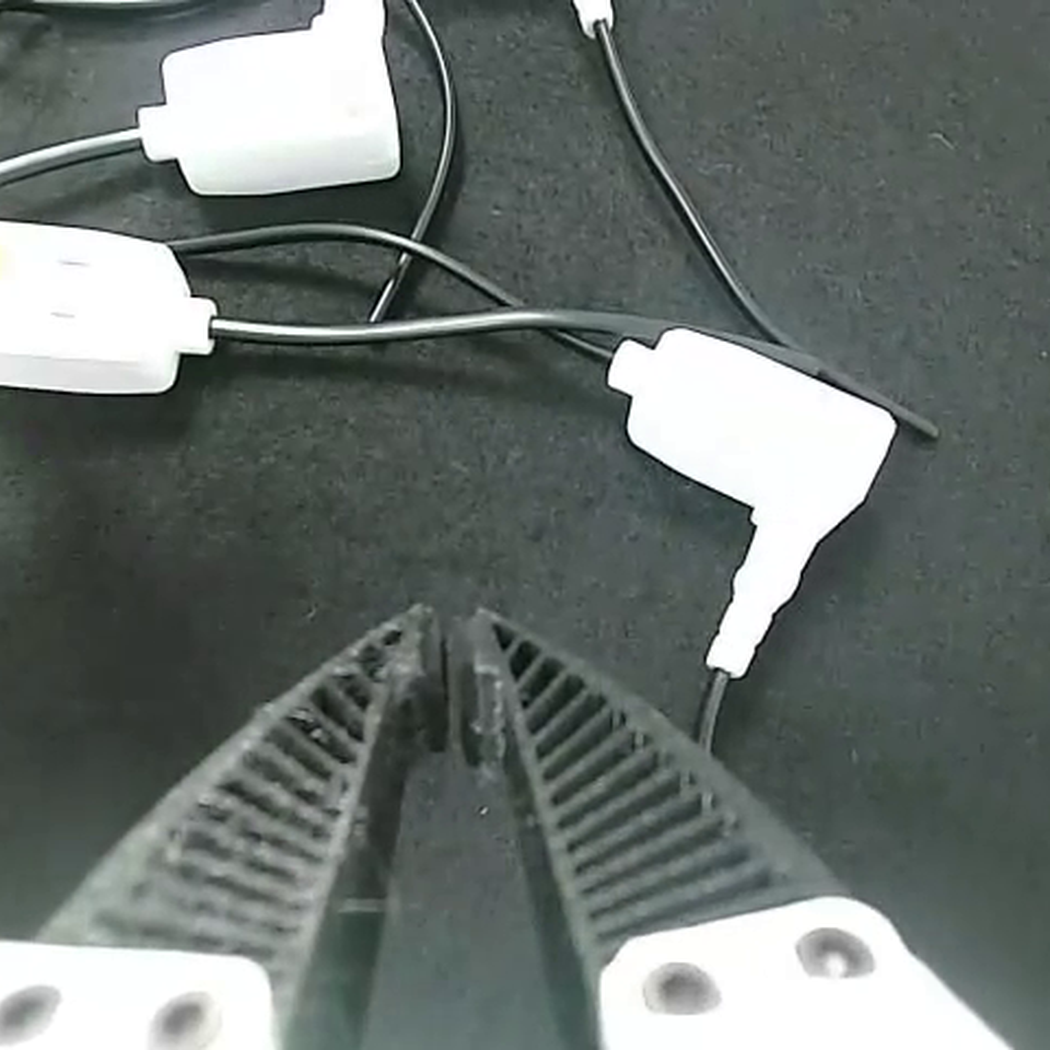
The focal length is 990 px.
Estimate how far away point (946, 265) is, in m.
0.237
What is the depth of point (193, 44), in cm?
24.2
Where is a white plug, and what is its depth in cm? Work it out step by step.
Pixel: (90, 311)
Edge pixels: (49, 390), (64, 229)
Apparent size = sqrt((64 - 49)^2 + (390 - 229)^2) = 162 px
True size: about 3.3 cm
Distance = focal length * true size / apparent size = 990 * 3.3 / 162 = 20.2 cm
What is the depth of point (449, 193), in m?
0.234
